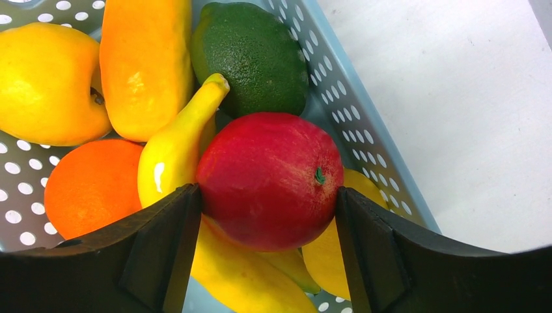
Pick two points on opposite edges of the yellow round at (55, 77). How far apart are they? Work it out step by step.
Physical size ≈ 7.4 cm
Edges: (55, 25), (55, 145)
Size in pixels = 145 - 25 = 120 px
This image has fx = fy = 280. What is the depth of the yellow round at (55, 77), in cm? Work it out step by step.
Distance = focal length * physical size / size in pixels = 280 * 7.4 / 120 = 17.3 cm
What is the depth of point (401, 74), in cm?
21.7
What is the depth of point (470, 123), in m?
0.218
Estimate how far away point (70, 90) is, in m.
0.165
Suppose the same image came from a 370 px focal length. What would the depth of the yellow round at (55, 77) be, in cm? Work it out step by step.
Distance = focal length * physical size / size in pixels = 370 * 7.4 / 120 = 22.8 cm
